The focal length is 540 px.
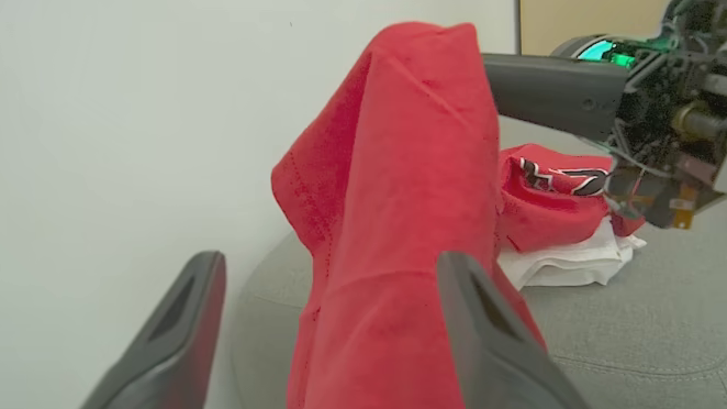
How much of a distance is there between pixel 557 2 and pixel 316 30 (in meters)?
1.124

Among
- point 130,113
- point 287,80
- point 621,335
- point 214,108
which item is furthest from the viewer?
point 287,80

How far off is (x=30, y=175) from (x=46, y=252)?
7.4 cm

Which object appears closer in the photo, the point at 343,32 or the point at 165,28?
the point at 165,28

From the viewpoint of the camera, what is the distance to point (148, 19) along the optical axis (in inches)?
21.73

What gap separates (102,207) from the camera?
0.529 metres

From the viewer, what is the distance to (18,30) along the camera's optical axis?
439 millimetres

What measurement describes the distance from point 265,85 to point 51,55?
298 millimetres

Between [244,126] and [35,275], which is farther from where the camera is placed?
[244,126]

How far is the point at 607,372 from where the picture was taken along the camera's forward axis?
45.1 cm

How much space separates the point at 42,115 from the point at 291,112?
36.7 cm

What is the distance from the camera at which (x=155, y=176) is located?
0.583 metres

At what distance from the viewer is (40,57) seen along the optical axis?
45.8 centimetres

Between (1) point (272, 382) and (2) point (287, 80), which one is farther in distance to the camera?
(2) point (287, 80)

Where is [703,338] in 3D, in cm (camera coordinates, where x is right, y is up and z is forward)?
(28.3, -11.1, 45.1)

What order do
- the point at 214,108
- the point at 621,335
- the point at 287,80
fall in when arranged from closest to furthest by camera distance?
the point at 621,335, the point at 214,108, the point at 287,80

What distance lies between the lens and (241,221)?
2.334 ft

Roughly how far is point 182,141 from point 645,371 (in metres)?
0.513

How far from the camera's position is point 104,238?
535mm

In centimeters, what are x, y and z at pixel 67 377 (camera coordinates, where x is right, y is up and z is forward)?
(-29.0, -17.1, 51.3)

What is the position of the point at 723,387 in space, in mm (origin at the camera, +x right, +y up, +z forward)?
(284, -144, 426)

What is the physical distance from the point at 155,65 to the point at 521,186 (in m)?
0.399

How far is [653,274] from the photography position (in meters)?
0.508
